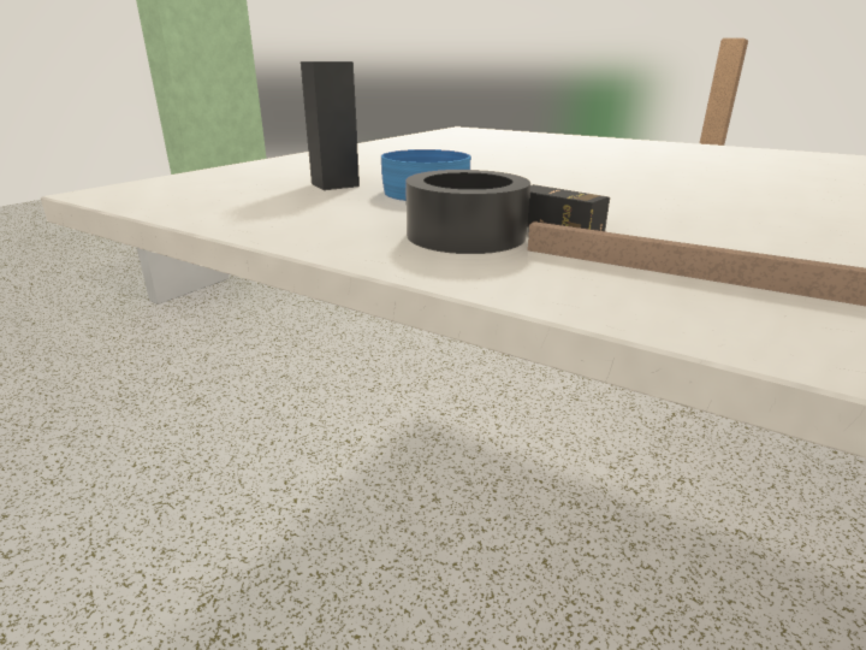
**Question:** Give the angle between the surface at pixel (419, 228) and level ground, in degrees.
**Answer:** ~90°

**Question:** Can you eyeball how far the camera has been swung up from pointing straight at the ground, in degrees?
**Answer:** ~64°

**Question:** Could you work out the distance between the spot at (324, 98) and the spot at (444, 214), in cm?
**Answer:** ~28.0 cm

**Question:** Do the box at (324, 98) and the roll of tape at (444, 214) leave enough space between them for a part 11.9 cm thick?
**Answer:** Yes

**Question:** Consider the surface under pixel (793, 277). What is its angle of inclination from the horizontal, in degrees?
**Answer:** ~90°

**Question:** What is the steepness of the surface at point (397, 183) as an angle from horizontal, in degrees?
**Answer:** ~86°

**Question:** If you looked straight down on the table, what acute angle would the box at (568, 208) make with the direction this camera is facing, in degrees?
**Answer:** ~48°

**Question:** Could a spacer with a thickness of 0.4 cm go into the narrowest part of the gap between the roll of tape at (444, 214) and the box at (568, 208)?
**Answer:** Yes

